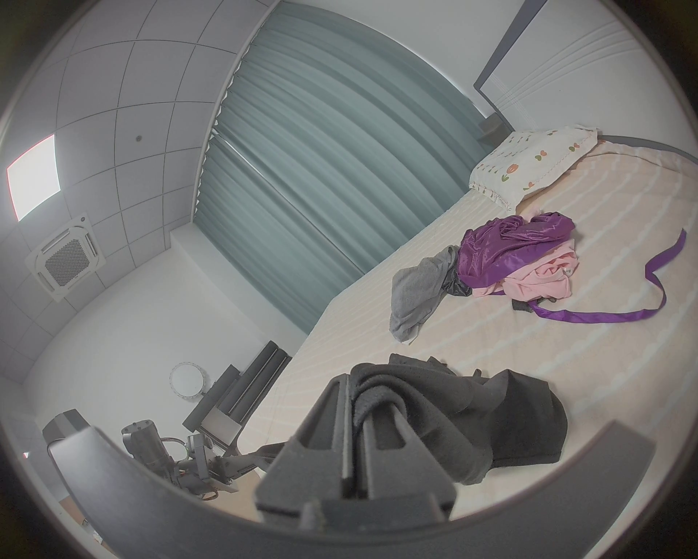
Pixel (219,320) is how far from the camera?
2504 mm
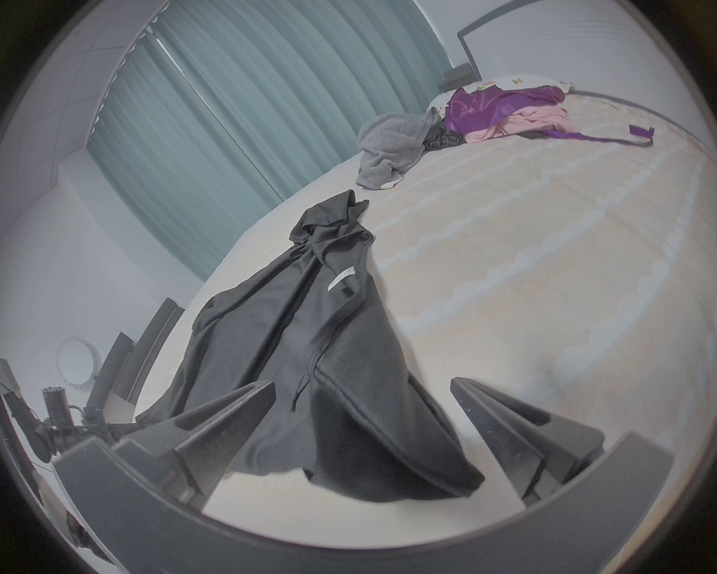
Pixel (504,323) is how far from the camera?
98 mm
